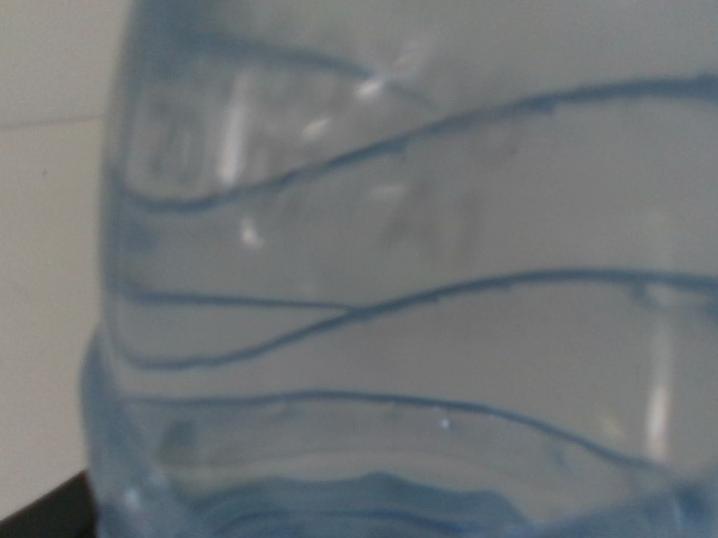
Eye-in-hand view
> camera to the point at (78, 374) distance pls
19.9 centimeters
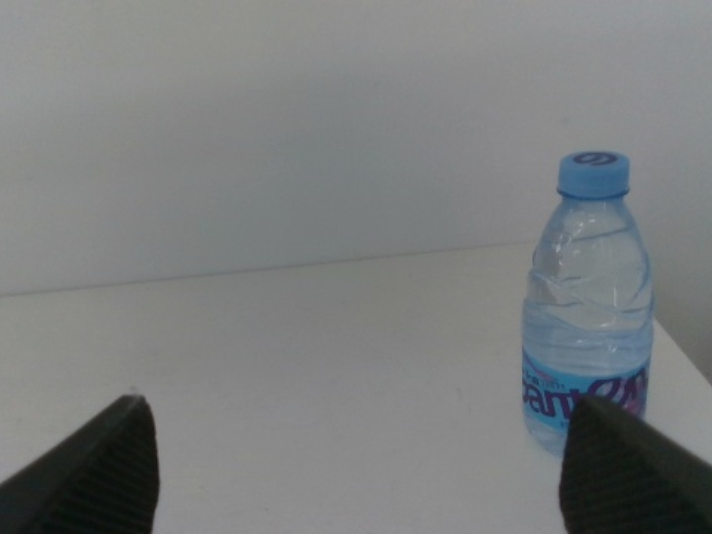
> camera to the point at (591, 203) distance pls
33.4 centimeters
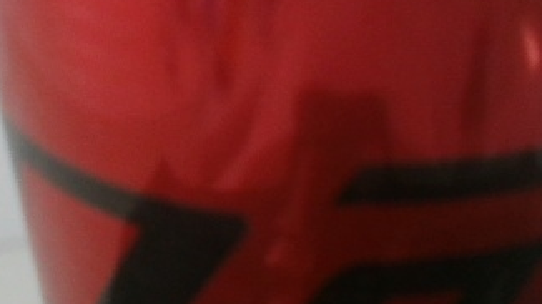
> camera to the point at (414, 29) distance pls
23.6 centimeters
